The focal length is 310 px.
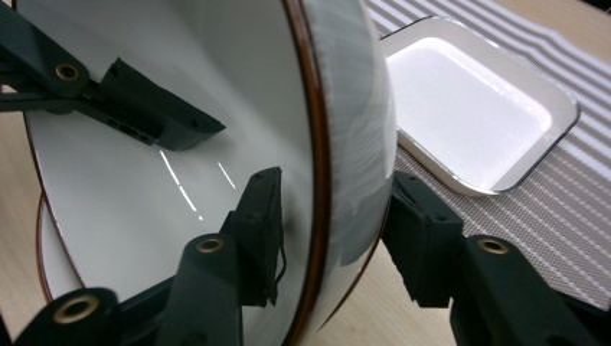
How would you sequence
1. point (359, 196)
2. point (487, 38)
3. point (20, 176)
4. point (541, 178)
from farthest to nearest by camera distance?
point (487, 38)
point (541, 178)
point (20, 176)
point (359, 196)

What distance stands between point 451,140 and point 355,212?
0.643 ft

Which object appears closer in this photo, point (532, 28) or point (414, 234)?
point (414, 234)

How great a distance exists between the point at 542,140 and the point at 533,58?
0.117m

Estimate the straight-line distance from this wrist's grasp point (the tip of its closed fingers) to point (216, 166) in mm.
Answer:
78

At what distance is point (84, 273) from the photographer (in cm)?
15.4

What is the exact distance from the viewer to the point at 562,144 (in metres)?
0.245

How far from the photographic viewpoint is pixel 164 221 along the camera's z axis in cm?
17.1

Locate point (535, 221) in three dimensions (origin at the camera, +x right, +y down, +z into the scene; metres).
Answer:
(0.152, 0.032, 0.205)

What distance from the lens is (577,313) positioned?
60 mm

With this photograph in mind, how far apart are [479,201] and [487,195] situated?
1.6 centimetres

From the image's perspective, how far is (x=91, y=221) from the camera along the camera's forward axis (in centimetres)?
16.1

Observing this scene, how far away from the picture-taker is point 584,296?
0.596ft

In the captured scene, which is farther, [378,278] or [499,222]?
[499,222]

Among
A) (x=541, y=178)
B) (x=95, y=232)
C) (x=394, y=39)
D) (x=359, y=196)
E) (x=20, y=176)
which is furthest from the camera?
(x=394, y=39)

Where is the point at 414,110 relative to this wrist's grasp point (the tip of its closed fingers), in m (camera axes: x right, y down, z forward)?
(0.077, -0.056, 0.134)

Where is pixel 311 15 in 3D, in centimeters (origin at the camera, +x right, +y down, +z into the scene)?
(0.1, -2.5, 5.0)

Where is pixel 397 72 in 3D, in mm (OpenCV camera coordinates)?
(79, -86, 269)

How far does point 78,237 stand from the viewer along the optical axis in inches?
6.27

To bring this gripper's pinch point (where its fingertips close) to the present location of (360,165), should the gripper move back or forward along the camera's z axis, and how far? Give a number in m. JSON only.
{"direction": "back", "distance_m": 0.048}

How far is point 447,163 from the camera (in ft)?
0.727

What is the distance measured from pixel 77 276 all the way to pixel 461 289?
17.1 cm

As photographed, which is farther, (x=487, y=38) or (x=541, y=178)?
(x=487, y=38)

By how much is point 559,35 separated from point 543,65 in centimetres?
7.2

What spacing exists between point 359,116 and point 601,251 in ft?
0.767

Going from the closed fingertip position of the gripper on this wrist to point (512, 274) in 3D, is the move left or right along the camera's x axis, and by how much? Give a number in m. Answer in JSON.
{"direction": "right", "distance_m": 0.032}

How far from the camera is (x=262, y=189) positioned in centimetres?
8.6
